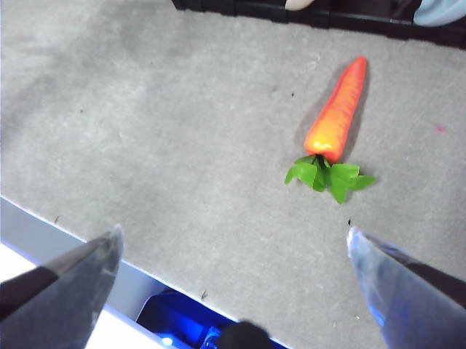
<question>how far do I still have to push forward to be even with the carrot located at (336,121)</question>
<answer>around 0.212 metres</answer>
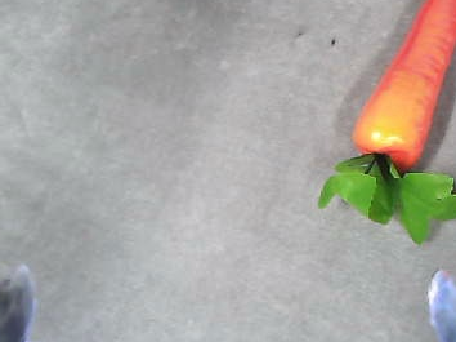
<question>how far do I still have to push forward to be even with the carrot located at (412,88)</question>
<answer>around 0.205 metres</answer>
